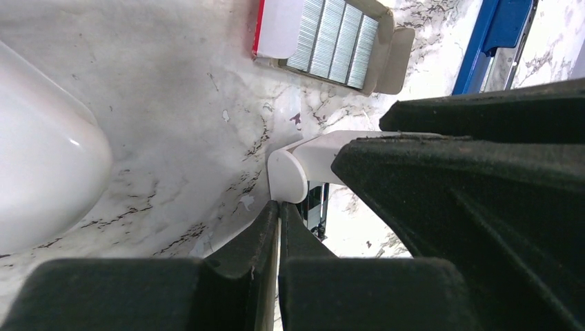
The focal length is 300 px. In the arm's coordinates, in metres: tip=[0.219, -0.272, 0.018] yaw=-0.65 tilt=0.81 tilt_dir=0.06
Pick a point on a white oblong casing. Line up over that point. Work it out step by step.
White oblong casing: pixel (55, 153)
Spot straight below the gripper: (270, 200)
Error right in the image: about -0.079 m
Error up in the image: about 0.056 m
Image right, in the arm's axes = (cos(yaw), sin(yaw)) = (cos(-0.65), sin(-0.65)) = (0.796, -0.605)
Image up, in the arm's axes = (-sin(yaw), cos(yaw)) = (0.605, 0.796)
Move = error right * image right + error up * image up = -0.079 * (0.796, -0.605) + 0.056 * (0.605, 0.796) = (-0.029, 0.092) m
New position = tip + move = (0.219, -0.272) + (-0.029, 0.092) = (0.190, -0.180) m
Distance to move = sqrt((-0.029)^2 + 0.092^2) = 0.096 m
Already lined up (within 0.02 m)? 0.096 >= 0.02, so no
